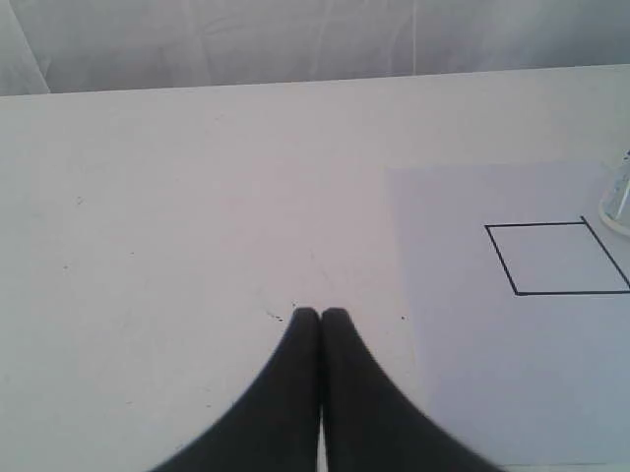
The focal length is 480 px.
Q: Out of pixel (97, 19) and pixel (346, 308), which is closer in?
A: pixel (346, 308)
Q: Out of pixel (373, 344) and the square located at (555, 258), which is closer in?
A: pixel (373, 344)
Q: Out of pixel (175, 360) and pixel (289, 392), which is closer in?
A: pixel (289, 392)
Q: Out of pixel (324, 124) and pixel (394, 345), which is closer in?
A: pixel (394, 345)
